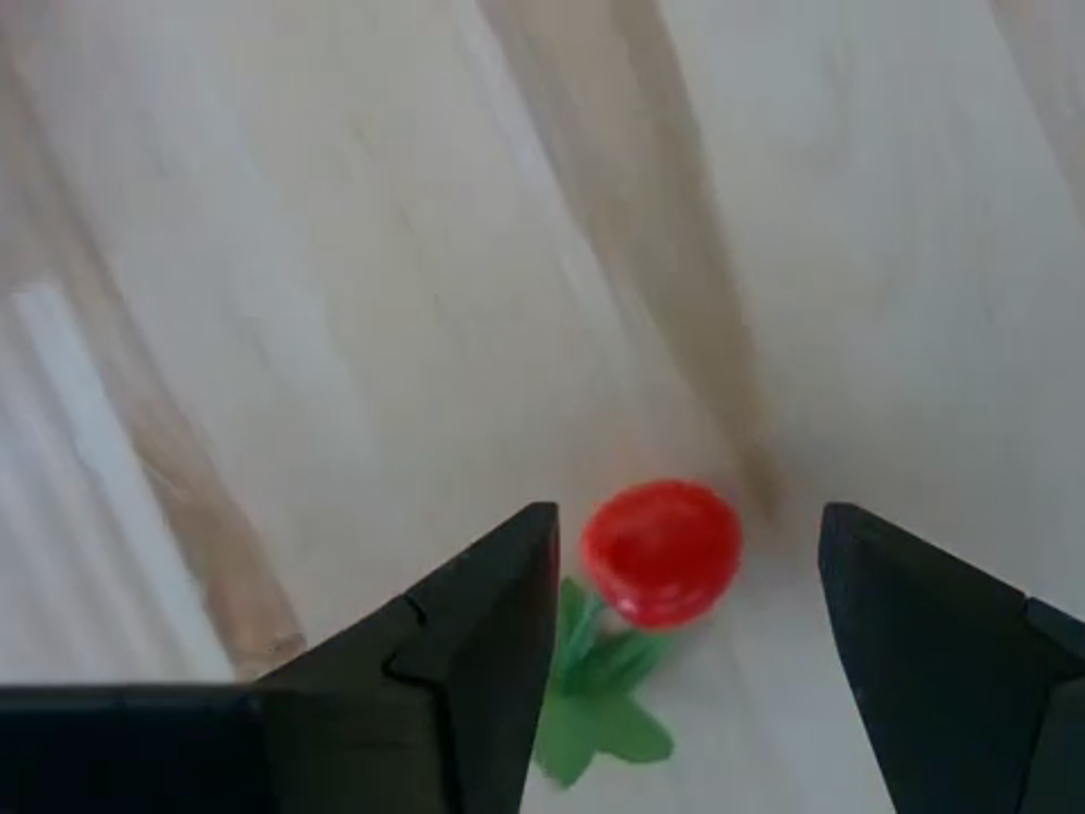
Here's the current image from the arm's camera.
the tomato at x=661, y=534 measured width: 0.025 m
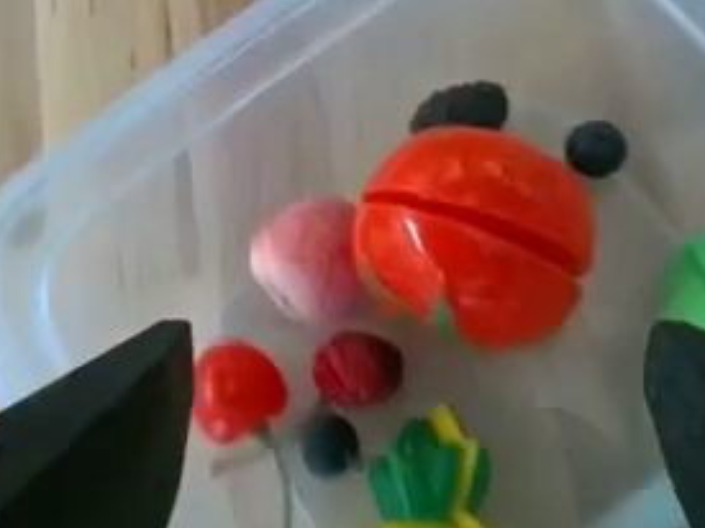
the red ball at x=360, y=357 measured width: 0.022 m
